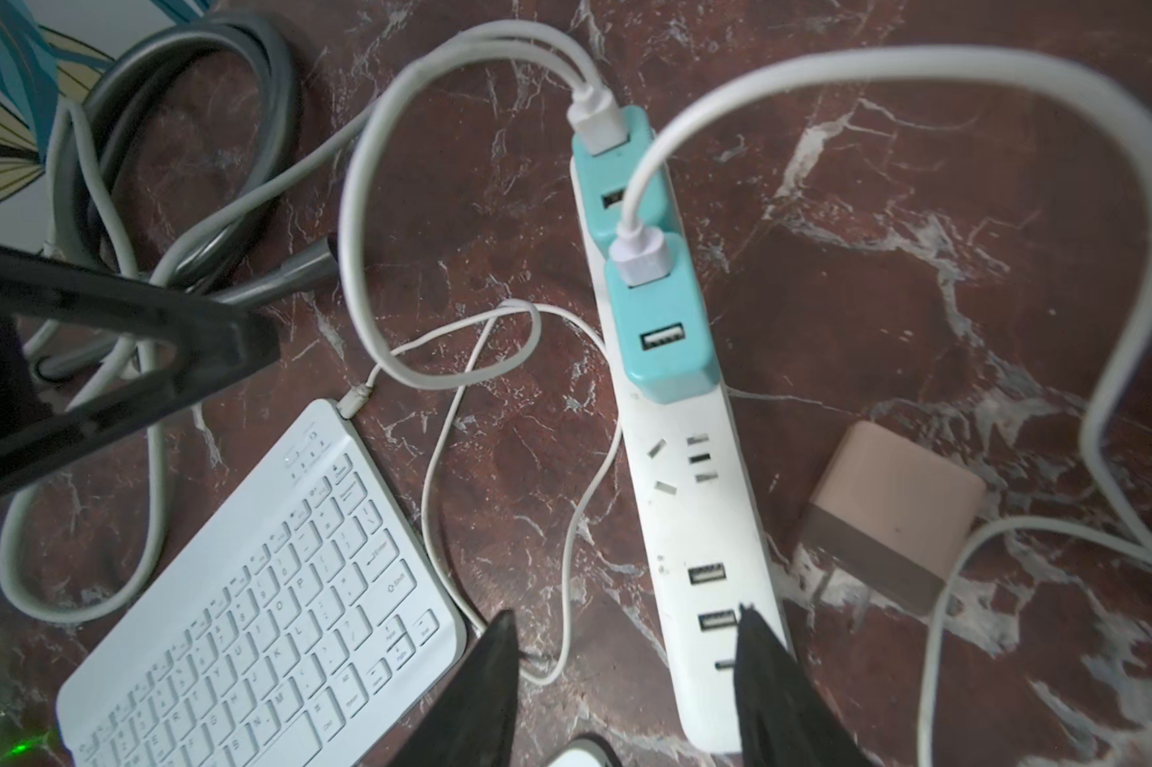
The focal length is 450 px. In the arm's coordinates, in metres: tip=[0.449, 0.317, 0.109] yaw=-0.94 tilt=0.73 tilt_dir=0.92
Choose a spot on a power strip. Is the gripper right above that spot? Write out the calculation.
Power strip: pixel (694, 510)
Where the gripper would land: (671, 577)
Error right in the picture ~ 0.009 m
Error up in the picture ~ 0.021 m
Picture right, in the arm's axes = (cos(yaw), sin(yaw)) = (cos(-0.94), sin(-0.94)) = (0.590, -0.808)
Picture up, in the arm's axes = (-sin(yaw), cos(yaw)) = (0.808, 0.590)
Move = error right * picture right + error up * picture up = 0.009 * (0.590, -0.808) + 0.021 * (0.808, 0.590) = (0.022, 0.005) m
New position = tip + move = (0.449, 0.317) + (0.022, 0.005) = (0.471, 0.322) m
Length of the move = sqrt(0.022**2 + 0.005**2) = 0.023 m
Lined up (within 0.02 m)? 0.023 >= 0.02, so no
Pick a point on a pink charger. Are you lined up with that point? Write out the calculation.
Pink charger: pixel (892, 517)
Where the gripper would land: (671, 577)
Error right in the picture ~ 0.071 m
Error up in the picture ~ 0.020 m
Picture right, in the arm's axes = (cos(yaw), sin(yaw)) = (cos(-0.94), sin(-0.94)) = (0.590, -0.808)
Picture up, in the arm's axes = (-sin(yaw), cos(yaw)) = (0.808, 0.590)
Move = error right * picture right + error up * picture up = 0.071 * (0.590, -0.808) + 0.020 * (0.808, 0.590) = (0.058, -0.046) m
New position = tip + move = (0.449, 0.317) + (0.058, -0.046) = (0.507, 0.271) m
Length of the move = sqrt(0.058**2 + (-0.046)**2) = 0.074 m
Lined up (within 0.02 m)? 0.074 >= 0.02, so no
